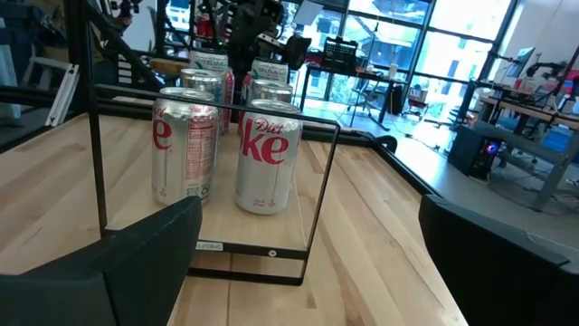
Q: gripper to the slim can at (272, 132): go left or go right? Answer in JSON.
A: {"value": "left"}
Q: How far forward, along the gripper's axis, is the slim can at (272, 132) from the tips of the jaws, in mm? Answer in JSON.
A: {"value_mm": 196}
